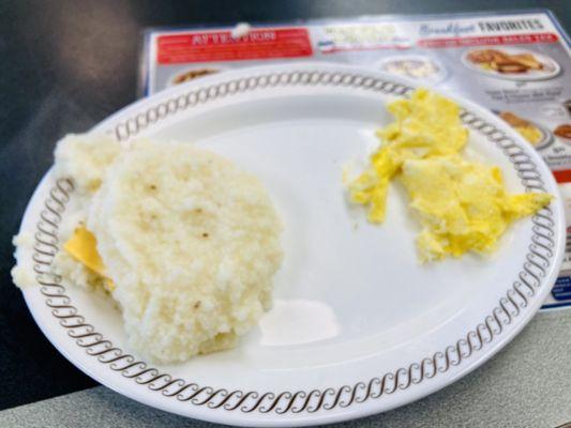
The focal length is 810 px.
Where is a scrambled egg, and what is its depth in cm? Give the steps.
Location: (439, 181)
Endpoints: (386, 127), (497, 239)
Size in pixels = √((497 − 386)² + (239 − 127)²) = 158 px
Actual size ≈ 8.8 cm
Distance = focal length × actual size ÷ size in pixels = 810 × 8.8 ÷ 158 = 45.1 cm
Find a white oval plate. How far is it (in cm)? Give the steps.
Location: (326, 270)
Endpoints: (21, 261), (561, 253)
Size in pixels = √((561 − 21)² + (261 − 253)²) = 540 px
Actual size ≈ 28.4 cm
Distance = focal length × actual size ÷ size in pixels = 810 × 28.4 ÷ 540 = 42.6 cm
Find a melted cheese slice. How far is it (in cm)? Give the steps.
Location: (87, 253)
Endpoints: (74, 230), (113, 289)
Size in pixels = √((113 − 74)² + (289 − 230)²) = 71 px
Actual size ≈ 3.6 cm
Distance = focal length × actual size ÷ size in pixels = 810 × 3.6 ÷ 71 = 41.1 cm
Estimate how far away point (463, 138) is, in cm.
47.1
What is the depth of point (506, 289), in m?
0.412
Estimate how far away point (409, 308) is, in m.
0.422
